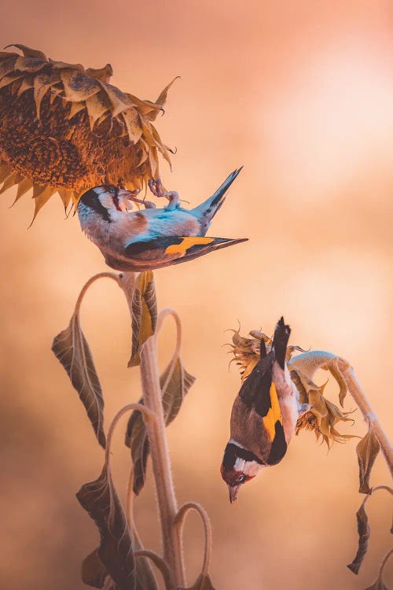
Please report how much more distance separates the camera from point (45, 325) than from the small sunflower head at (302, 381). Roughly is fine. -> Approx. 322 millimetres
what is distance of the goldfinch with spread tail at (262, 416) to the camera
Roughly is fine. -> Approx. 721 millimetres
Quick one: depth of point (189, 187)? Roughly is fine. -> Approx. 1130 millimetres
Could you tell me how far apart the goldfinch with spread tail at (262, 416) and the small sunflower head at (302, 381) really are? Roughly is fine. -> Approx. 84 millimetres
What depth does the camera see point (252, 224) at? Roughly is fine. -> Approx. 1147 millimetres
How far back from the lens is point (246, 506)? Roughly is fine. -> Approx. 1091 millimetres
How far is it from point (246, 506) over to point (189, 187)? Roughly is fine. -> Approx. 313 millimetres
